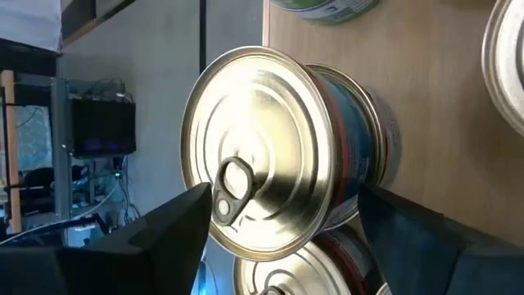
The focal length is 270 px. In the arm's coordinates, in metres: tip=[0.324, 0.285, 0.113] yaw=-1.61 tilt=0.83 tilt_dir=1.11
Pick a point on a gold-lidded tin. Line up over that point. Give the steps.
Gold-lidded tin: pixel (262, 156)
Spot straight below the gripper: (288, 195)
Error right in the picture ≈ -0.003 m
Error up in the picture ≈ 0.017 m
Picture right, in the arm's axes = (cos(yaw), sin(yaw)) = (cos(-1.61), sin(-1.61)) = (-0.039, -0.999)
Picture up, in the arm's axes = (-sin(yaw), cos(yaw)) = (0.999, -0.039)
Move = error right · picture right + error up · picture up = -0.003 · (-0.039, -0.999) + 0.017 · (0.999, -0.039) = (0.017, 0.002) m
New position = tip + move = (0.324, 0.285) + (0.017, 0.002) = (0.341, 0.287) m
Distance to move = √(0.017² + 0.002²) = 0.017 m
Lined up already (within 0.02 m)? 0.017 < 0.02, so yes
